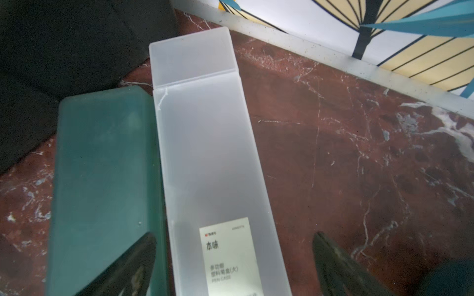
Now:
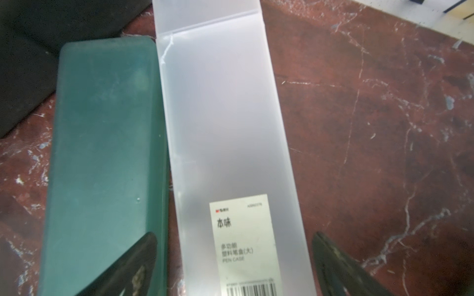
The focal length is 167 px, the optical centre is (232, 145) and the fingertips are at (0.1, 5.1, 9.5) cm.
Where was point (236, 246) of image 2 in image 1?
[223, 266]
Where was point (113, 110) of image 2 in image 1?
[111, 149]
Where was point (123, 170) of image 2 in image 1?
[122, 201]
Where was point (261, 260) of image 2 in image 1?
[245, 277]
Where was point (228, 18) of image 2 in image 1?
[212, 74]
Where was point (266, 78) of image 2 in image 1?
[243, 121]
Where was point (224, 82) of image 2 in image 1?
[210, 125]
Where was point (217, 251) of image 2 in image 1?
[207, 272]
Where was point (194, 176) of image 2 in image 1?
[185, 206]
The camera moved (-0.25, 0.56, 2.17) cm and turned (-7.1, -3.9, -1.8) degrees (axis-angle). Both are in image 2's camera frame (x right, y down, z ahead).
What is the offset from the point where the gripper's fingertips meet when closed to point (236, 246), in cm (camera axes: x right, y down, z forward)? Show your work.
Same point in image 1: (223, 266)
Lens distortion: small
Corrected for the turn = (223, 266) rotated by (7.1, 3.9, 1.8) degrees = (231, 237)
Parallax in y = 237 − 246 = -9 px, too small to triangulate
Estimated depth ≈ 9.6 cm
Right of the camera ≈ 0.2 cm
Down from the camera ≈ 5.4 cm
Offset = (right, down, depth) − fingertips = (0.2, 5.4, 9.6) − (0.1, 5.1, 9.5) = (0.1, 0.3, 0.1) cm
Between the fingers? yes
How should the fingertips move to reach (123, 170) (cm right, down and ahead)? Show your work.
Same point in image 1: (122, 201)
Lens distortion: small
Corrected for the turn = (122, 201) rotated by (7.1, 3.9, 1.8) degrees = (139, 174)
Parallax in x = 139 − 123 = 16 px
Pixels from centre = 139 − 232 = -93 px
Depth = (focal length × move right − pixels from centre × move ahead) / parallax = (167 × (-0.25) − (-93) × 2.17) / 16 = (-41.75 − (-201.81)) / 16 = 160.06 / 16 = 10.0 cm
Right of the camera = (x − centre x) × depth / focal length = (123 − 232) × 10.0 / 167 = -6.5 cm
Down from the camera = (y − centre y) × depth / focal length = (170 − 145) × 10.0 / 167 = 1.5 cm
Offset = (right, down, depth) − fingertips = (-6.5, 1.5, 10.0) − (0.1, 5.1, 9.5) = (-6.6, -3.6, 0.5) cm
Between the fingers? no
